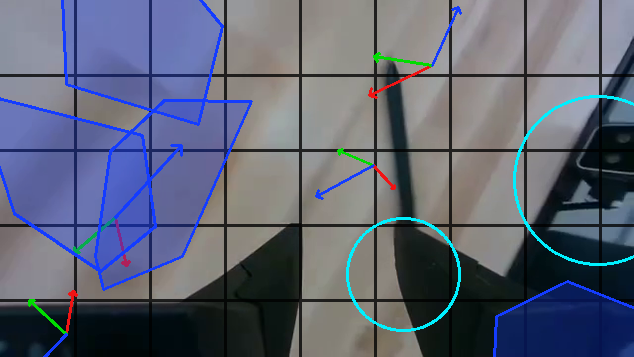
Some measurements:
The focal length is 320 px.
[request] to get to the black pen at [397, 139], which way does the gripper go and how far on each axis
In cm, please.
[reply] 4.1 cm right, 0.9 cm up, 11.5 cm forward
